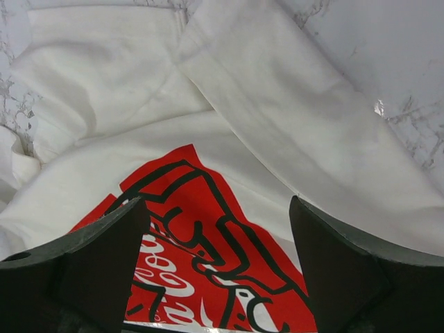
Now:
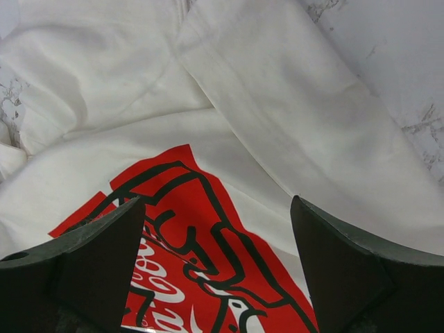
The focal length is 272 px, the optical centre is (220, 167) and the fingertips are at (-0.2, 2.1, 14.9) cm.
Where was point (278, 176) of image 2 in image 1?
[276, 169]
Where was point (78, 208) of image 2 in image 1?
[91, 210]
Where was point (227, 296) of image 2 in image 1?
[234, 286]
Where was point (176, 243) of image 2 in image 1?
[184, 237]
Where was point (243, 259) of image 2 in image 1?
[247, 249]
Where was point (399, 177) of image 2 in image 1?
[386, 164]
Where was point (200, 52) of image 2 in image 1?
[199, 60]
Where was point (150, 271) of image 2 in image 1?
[161, 267]
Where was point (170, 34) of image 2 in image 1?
[171, 45]
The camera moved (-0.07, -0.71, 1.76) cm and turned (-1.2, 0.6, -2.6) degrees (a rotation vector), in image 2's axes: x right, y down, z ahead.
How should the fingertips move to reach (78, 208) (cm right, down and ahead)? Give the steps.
Same point in image 1: (91, 210)
Lens distortion: small, but there's too little parallax to triangulate reliably
Estimated depth ≈ 27.8 cm
Right of the camera ≈ -14.7 cm
Down from the camera ≈ 4.3 cm
From the fingertips = (right, down, depth) − fingertips = (-14.7, 4.3, 27.8) − (-0.2, 2.1, 14.9) = (-14.5, 2.2, 12.9) cm
Between the fingers? no
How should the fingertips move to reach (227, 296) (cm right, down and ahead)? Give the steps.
Same point in image 1: (234, 286)
Lens distortion: small
Corrected for the turn = (234, 286) rotated by (1.2, -0.6, 2.6) degrees = (226, 280)
Disparity in y = 280 − 296 = -16 px
Pixels from centre = 280 − 167 = 113 px
Depth = (focal length × move down − pixels from centre × move ahead) ÷ disparity = (272 × (-0.71) − 113 × 1.76) ÷ (-16) = (-193.12 − 198.88) ÷ (-16) = -392 ÷ (-16) = 24.5 cm
Right of the camera = (x − centre x) × depth ÷ focal length = (227 − 220) × 24.5 ÷ 272 = 0.6 cm
Down from the camera = (y − centre y) × depth ÷ focal length = (296 − 167) × 24.5 ÷ 272 = 11.6 cm
From the fingertips = (right, down, depth) − fingertips = (0.6, 11.6, 24.5) − (-0.2, 2.1, 14.9) = (0.8, 9.5, 9.6) cm
Between the fingers? no
